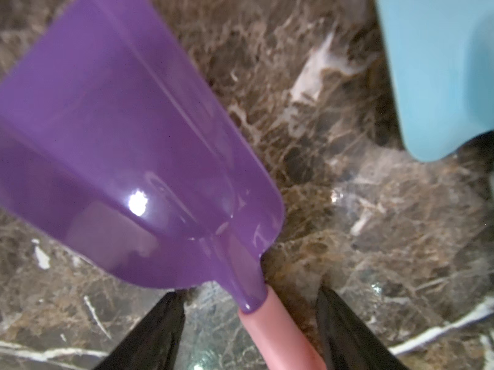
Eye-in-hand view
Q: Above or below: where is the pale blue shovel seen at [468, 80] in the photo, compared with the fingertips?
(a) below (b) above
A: (b)
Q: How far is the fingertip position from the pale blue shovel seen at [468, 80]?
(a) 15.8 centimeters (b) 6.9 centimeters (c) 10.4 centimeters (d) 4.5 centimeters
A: (c)
